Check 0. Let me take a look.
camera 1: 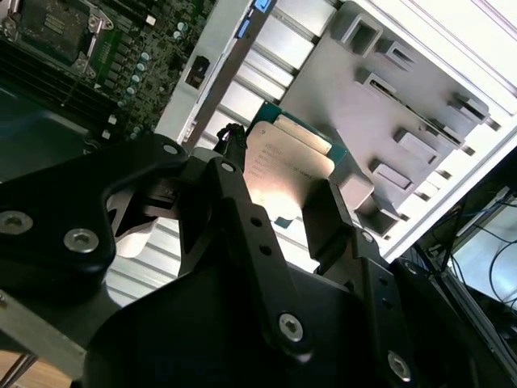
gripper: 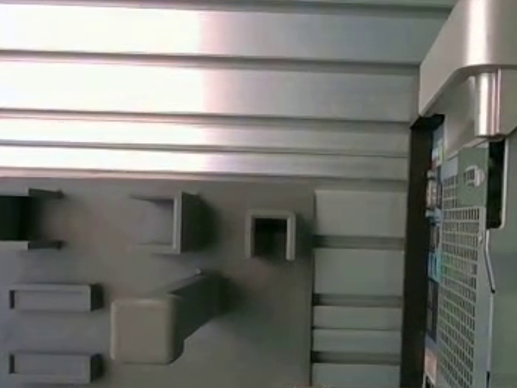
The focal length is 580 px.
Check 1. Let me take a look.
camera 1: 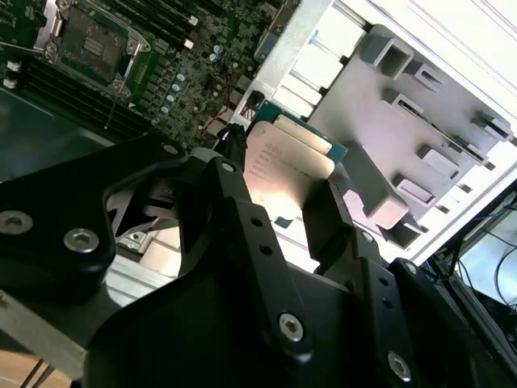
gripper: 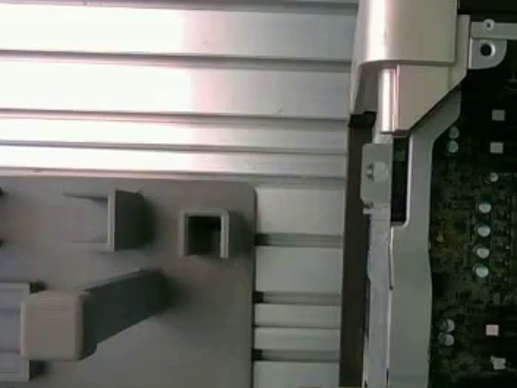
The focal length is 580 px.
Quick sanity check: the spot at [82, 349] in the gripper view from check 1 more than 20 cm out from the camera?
Yes
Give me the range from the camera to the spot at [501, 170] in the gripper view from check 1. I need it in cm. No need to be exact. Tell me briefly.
Its depth is about 36 cm.
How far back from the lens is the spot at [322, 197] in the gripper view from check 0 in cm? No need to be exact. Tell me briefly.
Roughly 40 cm from the viewpoint.
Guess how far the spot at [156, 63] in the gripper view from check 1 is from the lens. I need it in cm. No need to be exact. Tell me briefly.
That's 41 cm.
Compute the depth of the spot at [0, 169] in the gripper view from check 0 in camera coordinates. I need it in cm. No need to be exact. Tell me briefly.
About 43 cm.
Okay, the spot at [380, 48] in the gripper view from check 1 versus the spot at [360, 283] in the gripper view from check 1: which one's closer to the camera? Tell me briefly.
The spot at [380, 48] in the gripper view from check 1 is nearer the lens.
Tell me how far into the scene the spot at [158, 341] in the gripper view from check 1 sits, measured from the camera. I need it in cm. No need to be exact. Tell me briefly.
About 40 cm from the camera.
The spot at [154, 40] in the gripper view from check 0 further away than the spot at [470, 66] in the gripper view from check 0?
Yes
